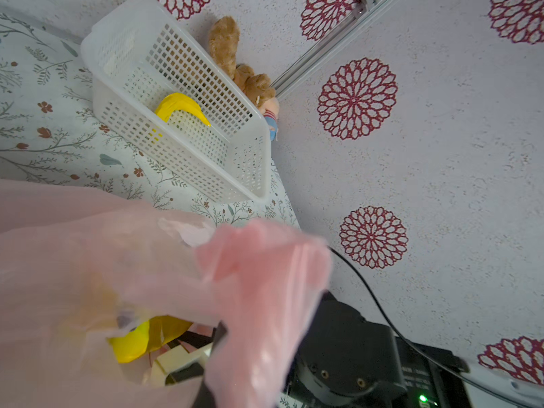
[request] distance camera the spot at 283,167
(in cm) Tell me briefly.
[reply] I'd say 82.6 cm.
[request] For this image, is the spot at 53,179 less than 50 cm away from the camera? True or false?
[reply] true
[request] What's the depth to the spot at 24,120? (in cm) Tell me briefly.
[reply] The spot at 24,120 sits about 24.2 cm away.
[request] Tell me the distance from the camera to the spot at 481,40. (in cm) Tell me briefly.
[reply] Around 59.2 cm.
[request] How much farther from the camera is the spot at 311,209 than the spot at 364,391? (in cm) Tell me briefly.
[reply] Looks like 64.4 cm.
[request] I want to know how far the spot at 24,120 is from the spot at 481,40. (in cm) Tell me briefly.
[reply] Around 88.7 cm, point to point.
